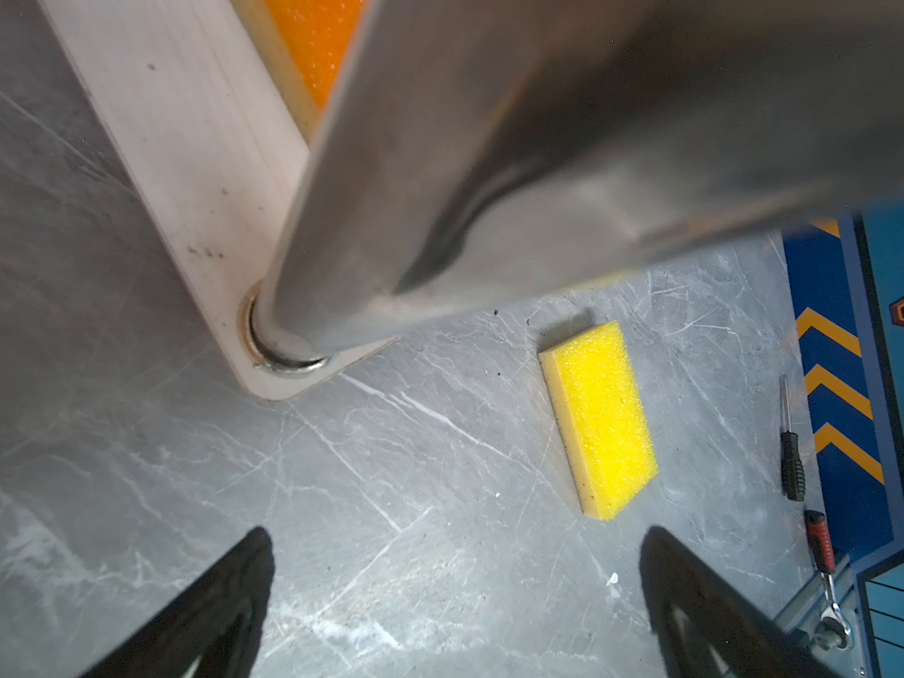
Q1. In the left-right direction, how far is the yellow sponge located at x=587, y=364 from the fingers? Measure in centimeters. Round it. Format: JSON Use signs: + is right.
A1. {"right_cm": 9}

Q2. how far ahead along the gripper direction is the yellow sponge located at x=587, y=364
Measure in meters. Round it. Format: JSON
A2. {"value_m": 0.17}

